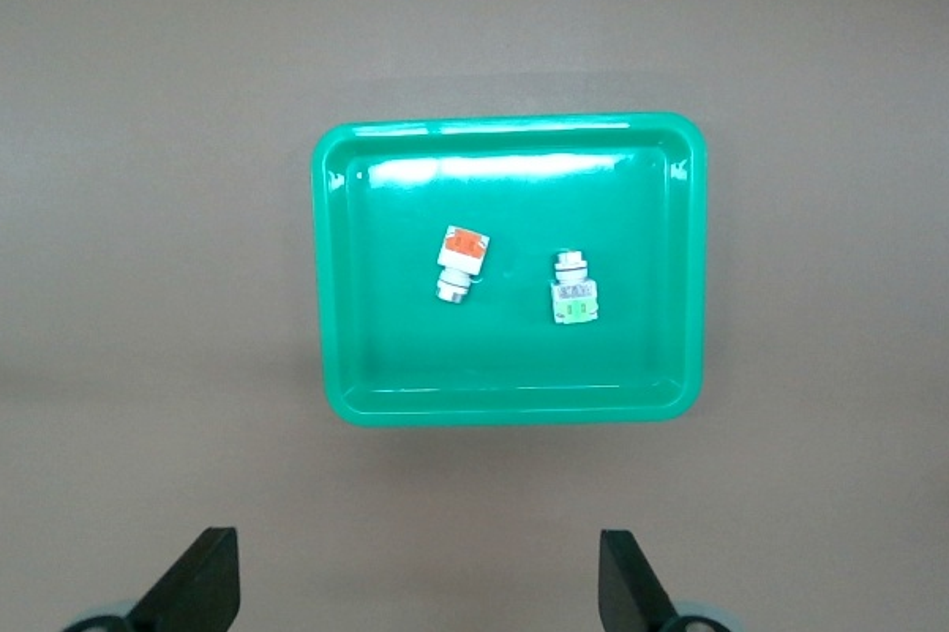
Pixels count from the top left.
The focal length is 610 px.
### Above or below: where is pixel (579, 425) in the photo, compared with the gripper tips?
Pixel (579, 425) appears above the gripper tips in the photo.

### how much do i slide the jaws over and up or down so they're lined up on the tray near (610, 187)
The move is 14 cm right and 14 cm up.

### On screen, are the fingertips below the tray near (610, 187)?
Yes.

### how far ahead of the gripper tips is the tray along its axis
39 cm from the fingertips.

